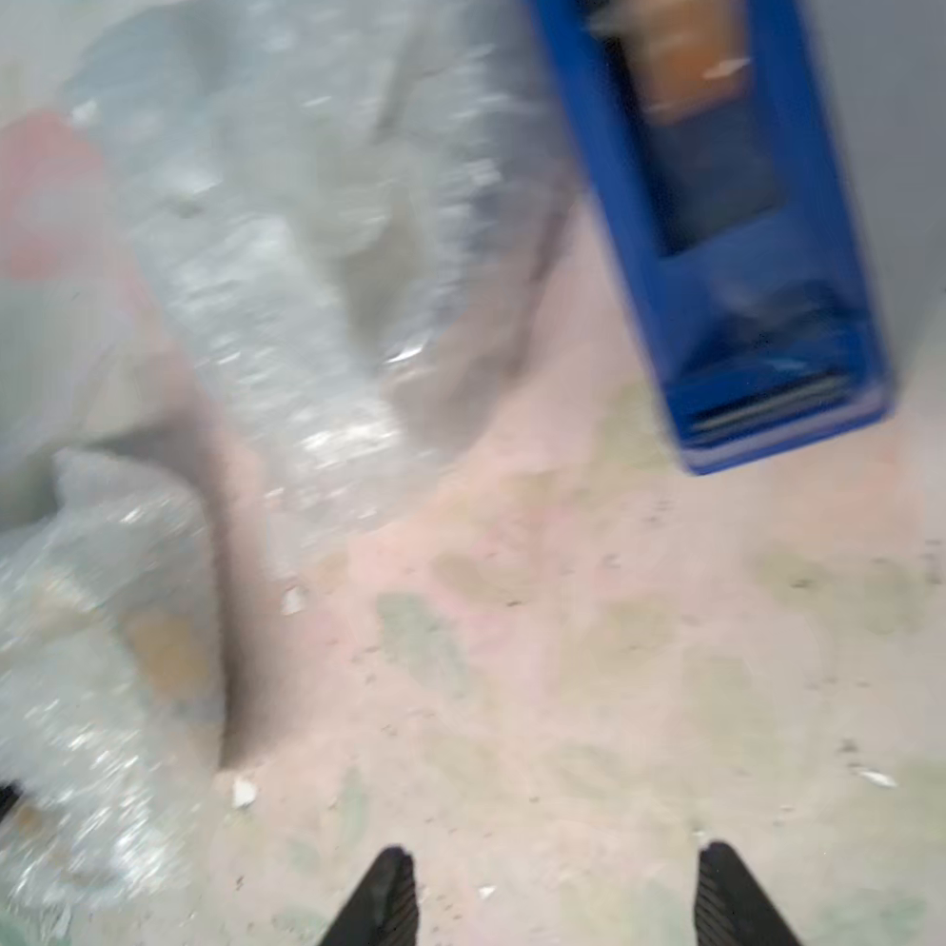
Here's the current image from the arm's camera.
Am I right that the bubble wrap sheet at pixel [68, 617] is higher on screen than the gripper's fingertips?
Yes.

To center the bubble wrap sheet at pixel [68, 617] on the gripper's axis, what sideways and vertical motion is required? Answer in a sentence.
You'd move 18.0 centimetres to the left and 6.2 centimetres down.

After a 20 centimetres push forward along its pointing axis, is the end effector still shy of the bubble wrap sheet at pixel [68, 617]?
no

